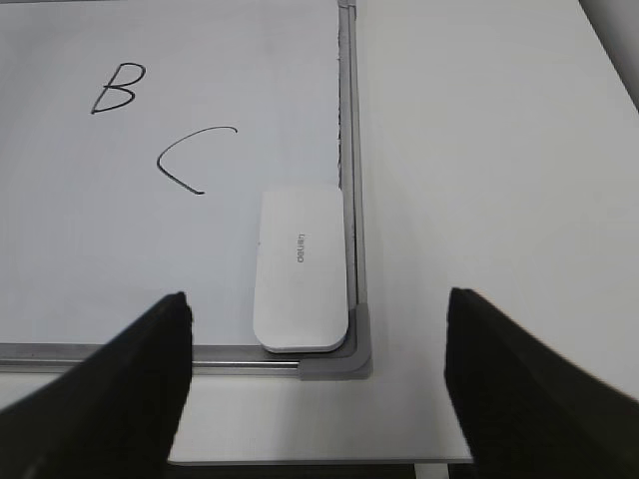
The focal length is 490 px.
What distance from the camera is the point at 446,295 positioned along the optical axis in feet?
1.185

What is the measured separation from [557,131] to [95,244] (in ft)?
1.352

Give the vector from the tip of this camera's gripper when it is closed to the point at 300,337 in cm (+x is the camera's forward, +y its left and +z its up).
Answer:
(18.5, 1.2, -4.7)

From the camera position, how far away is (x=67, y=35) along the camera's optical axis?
549mm

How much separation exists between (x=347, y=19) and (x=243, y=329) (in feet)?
1.237

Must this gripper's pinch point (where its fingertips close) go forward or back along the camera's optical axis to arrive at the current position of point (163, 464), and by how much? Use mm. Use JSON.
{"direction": "back", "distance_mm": 20}

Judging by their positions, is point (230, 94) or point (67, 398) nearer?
point (67, 398)

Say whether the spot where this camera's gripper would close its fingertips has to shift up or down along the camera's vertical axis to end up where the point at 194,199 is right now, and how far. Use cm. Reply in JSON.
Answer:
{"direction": "up", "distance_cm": 4.4}

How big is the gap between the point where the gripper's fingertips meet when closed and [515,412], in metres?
0.050

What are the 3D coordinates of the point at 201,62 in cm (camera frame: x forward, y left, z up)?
(51.7, 12.7, 16.7)

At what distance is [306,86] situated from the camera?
0.491 meters

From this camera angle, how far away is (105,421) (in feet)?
0.238

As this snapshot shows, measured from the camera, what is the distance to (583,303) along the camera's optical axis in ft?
1.166

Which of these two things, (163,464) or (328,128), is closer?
(163,464)

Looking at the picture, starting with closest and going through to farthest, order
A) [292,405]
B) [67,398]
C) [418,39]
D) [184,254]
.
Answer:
[67,398]
[292,405]
[184,254]
[418,39]

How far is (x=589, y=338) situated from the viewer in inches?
13.41

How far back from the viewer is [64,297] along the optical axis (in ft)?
1.194

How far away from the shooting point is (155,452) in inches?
3.76

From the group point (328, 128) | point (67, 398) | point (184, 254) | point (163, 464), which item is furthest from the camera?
point (328, 128)

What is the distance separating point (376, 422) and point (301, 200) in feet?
0.545

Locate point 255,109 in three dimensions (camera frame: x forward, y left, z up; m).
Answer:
(0.474, 0.065, 0.109)

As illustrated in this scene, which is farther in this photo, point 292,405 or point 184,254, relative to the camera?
point 184,254

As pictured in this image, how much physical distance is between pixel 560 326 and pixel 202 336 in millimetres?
251

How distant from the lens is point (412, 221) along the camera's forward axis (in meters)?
0.399

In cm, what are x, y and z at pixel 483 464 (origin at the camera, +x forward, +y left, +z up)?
(10.0, -3.3, -4.9)

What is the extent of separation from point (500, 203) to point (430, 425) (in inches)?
7.51

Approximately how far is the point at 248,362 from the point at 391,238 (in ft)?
0.482
